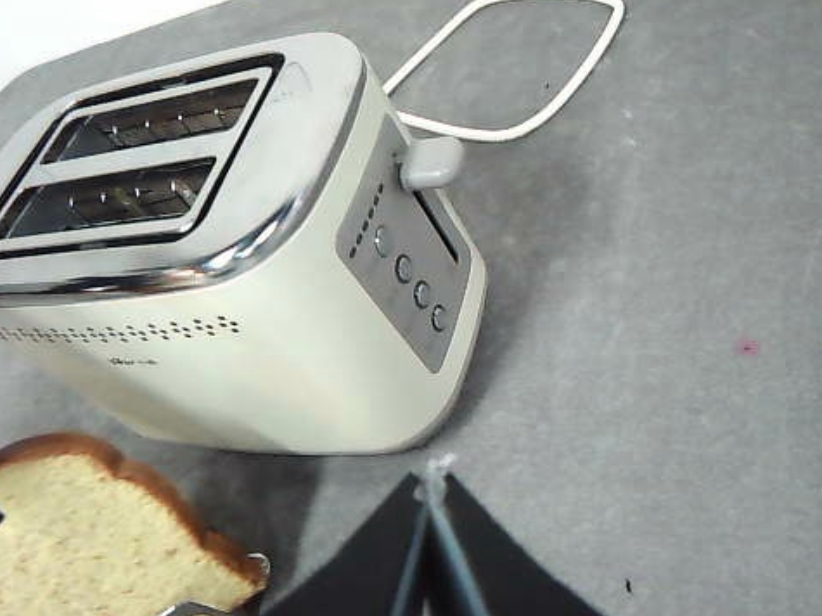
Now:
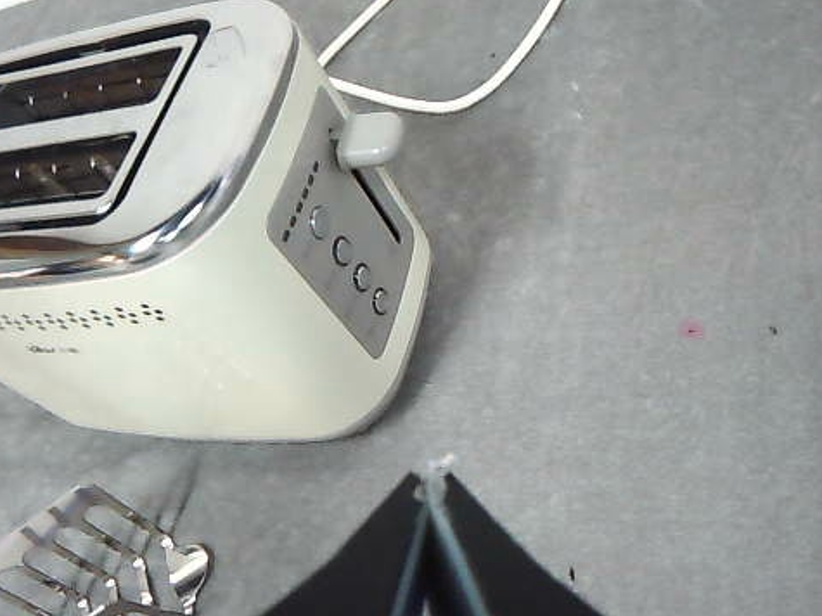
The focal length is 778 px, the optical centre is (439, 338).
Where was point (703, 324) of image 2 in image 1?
[759, 341]
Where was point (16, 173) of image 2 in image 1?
[101, 197]
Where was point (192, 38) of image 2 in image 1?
[268, 71]
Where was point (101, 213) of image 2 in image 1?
[183, 231]
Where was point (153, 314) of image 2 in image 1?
[228, 325]
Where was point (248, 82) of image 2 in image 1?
[320, 109]
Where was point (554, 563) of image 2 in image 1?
[609, 575]
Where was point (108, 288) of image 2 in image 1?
[187, 301]
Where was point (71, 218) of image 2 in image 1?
[155, 236]
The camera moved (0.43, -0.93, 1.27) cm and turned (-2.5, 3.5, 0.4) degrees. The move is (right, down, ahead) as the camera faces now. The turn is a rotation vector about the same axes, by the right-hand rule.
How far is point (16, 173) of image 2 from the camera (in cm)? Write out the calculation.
In image 1: (101, 197)
Lens distortion: small
With the camera's turn undone = (101, 197) rotated by (2.5, -3.5, -0.4) degrees = (38, 160)
Disparity in x = 38 − 16 = 22 px
Pixels from centre = 38 − 439 = -401 px
Depth = (focal length × move right − pixels from centre × move ahead) / disparity = (778 × 0.43 − (-401) × 1.27) / 22 = (334.54 − (-509.27)) / 22 = 843.81 / 22 = 38.4 cm
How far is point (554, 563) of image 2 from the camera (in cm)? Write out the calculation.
In image 1: (609, 575)
Lens distortion: small
With the camera's turn undone = (609, 575) rotated by (2.5, -3.5, -0.4) degrees = (560, 535)
Disparity in y = 535 − 563 = -28 px
Pixels from centre = 535 − 338 = 197 px
Depth = (focal length × move down − pixels from centre × move ahead) / disparity = (778 × (-0.93) − 197 × 1.27) / (-28) = (-723.54 − 250.19) / (-28) = -973.73 / (-28) = 34.8 cm
